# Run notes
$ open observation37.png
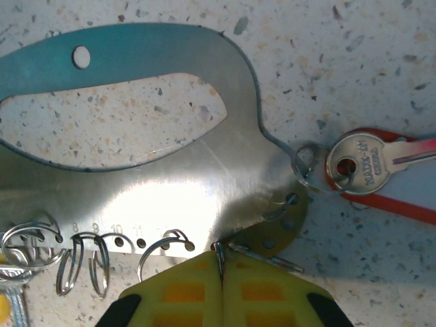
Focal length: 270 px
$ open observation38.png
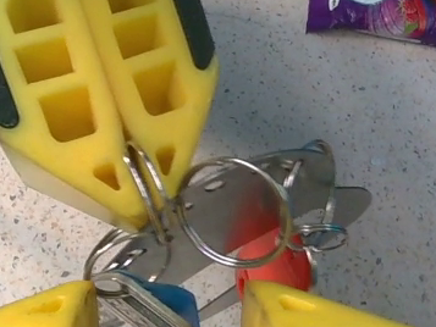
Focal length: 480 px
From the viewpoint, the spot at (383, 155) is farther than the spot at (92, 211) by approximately 9.8 inches.
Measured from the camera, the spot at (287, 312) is 3.1 inches away.
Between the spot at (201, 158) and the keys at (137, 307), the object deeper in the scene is the spot at (201, 158).
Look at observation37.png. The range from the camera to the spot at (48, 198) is 4.4 inches.
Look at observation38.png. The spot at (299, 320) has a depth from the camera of 3.0 inches.
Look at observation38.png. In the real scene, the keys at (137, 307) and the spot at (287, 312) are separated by 1.9 inches, point to point.
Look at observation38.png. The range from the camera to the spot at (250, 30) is 15.6 inches.
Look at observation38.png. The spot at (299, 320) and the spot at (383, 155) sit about 11.7 inches from each other.
